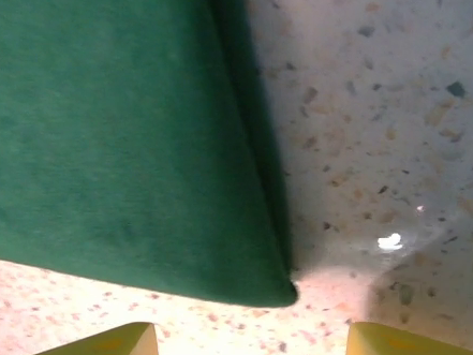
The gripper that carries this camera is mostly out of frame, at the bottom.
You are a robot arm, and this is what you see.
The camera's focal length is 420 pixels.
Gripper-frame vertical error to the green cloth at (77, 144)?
up by 0.033 m
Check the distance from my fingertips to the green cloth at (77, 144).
0.068 m
